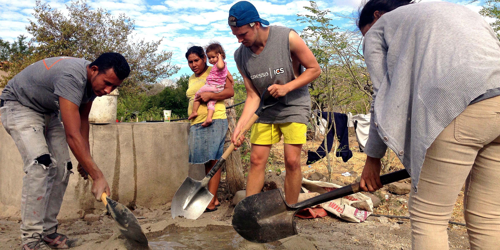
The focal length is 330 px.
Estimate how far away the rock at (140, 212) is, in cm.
357.8
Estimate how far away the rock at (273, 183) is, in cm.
425.0
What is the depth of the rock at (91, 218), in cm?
336.1
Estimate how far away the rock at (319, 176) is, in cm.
451.2
